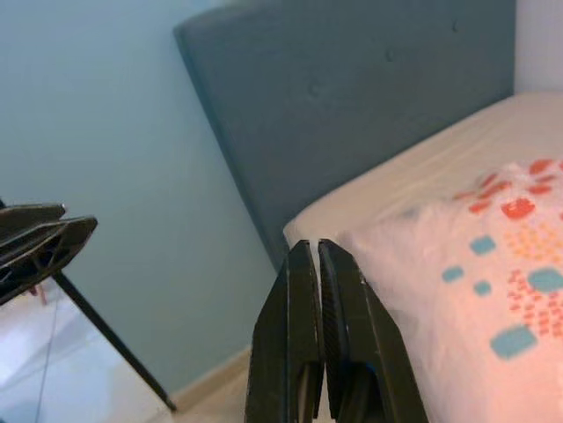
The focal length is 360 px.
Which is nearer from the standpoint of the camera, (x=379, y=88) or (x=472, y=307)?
(x=472, y=307)

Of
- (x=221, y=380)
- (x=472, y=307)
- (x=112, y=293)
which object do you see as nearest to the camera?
(x=472, y=307)

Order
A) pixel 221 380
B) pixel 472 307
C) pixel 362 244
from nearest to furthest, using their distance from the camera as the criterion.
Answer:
1. pixel 472 307
2. pixel 362 244
3. pixel 221 380

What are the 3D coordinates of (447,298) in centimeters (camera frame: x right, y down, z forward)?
(18.2, 10.1, 39.2)

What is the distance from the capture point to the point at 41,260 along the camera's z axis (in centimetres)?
20.1

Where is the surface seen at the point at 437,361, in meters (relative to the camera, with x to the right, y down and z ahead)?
(0.163, 0.163, 0.373)

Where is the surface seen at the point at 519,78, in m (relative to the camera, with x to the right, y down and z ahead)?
(0.671, -0.359, 1.005)

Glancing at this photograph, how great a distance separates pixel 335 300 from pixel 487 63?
1.095 meters

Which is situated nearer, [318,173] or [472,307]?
[472,307]

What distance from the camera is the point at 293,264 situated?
0.089m

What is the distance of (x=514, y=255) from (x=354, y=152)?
0.522 meters

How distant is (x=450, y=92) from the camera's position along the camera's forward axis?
3.039 ft

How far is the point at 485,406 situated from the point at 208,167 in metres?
0.664

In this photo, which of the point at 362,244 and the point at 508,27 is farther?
the point at 508,27

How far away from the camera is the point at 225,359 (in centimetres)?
101.7

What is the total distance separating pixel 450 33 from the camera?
864 mm

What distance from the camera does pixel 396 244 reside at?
50.1 cm

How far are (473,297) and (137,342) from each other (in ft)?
2.602

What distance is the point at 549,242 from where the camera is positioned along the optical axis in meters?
0.386

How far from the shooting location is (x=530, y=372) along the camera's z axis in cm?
31.5

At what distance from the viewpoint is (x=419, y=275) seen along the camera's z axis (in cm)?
43.7

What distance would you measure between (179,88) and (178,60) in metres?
0.054

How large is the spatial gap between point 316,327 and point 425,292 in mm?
387
